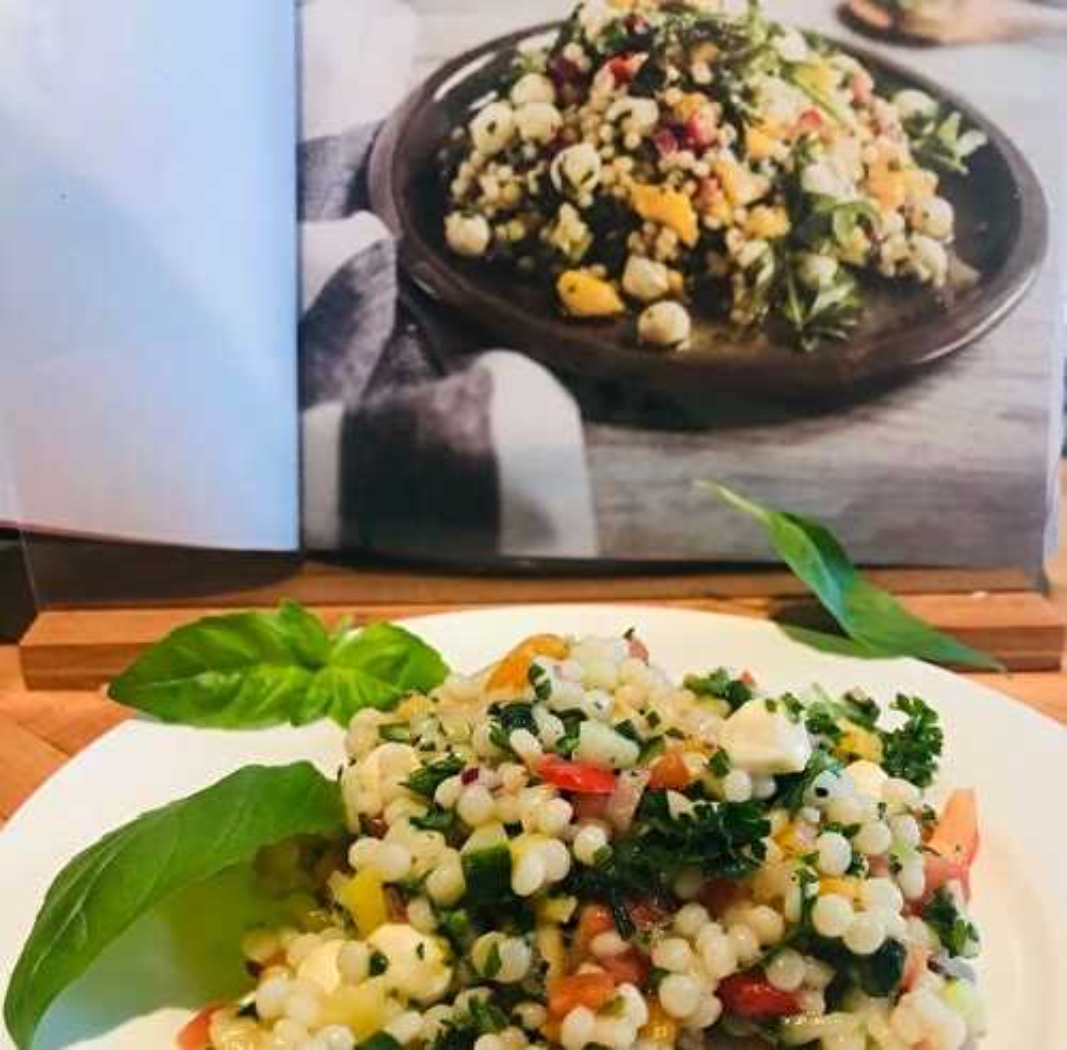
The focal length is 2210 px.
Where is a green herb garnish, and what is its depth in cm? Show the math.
Pixel: (852, 592)
Endpoints: (705, 485), (1001, 669)
Span in the image = √((1001 − 705)² + (669 − 485)²) = 349 px
Actual span ≈ 7.8 cm
Distance from the camera = focal length × actual span / span in the image = 2210 × 7.8 / 349 = 49.4 cm
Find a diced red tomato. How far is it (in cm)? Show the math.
Pixel: (954, 844)
Endpoints: (931, 895), (967, 788)
Span in the image = √((967 − 931)² + (895 − 788)²) = 113 px
Actual span ≈ 2.1 cm
Distance from the camera = focal length × actual span / span in the image = 2210 × 2.1 / 113 = 41.1 cm
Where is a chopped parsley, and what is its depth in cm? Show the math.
Pixel: (675, 852)
Endpoints: (570, 891), (765, 818)
Span in the image = √((765 − 570)² + (891 − 818)²) = 208 px
Actual span ≈ 3.5 cm
Distance from the camera = focal length × actual span / span in the image = 2210 × 3.5 / 208 = 37.2 cm
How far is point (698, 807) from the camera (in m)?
0.374
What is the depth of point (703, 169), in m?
0.522
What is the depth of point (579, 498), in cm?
54.2
